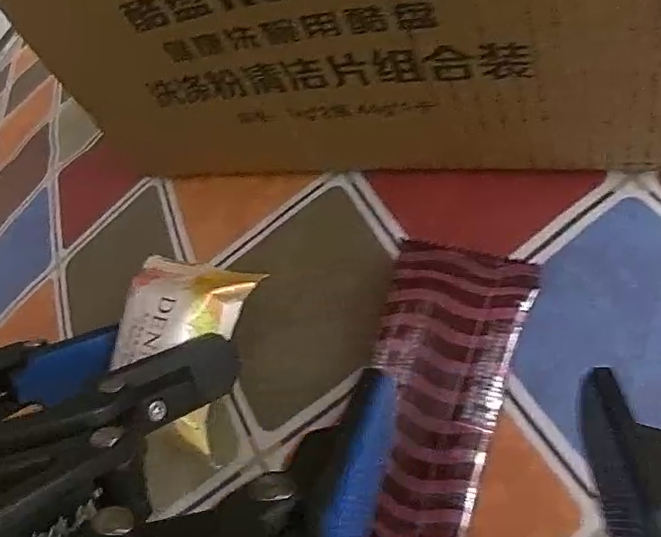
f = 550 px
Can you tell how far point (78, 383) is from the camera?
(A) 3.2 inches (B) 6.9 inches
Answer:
B
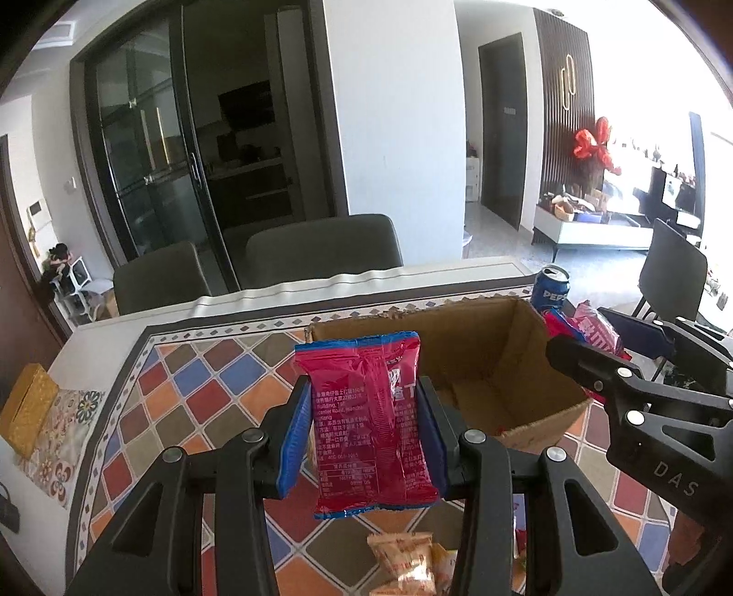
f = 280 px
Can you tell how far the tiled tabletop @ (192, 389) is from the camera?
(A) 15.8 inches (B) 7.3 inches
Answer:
A
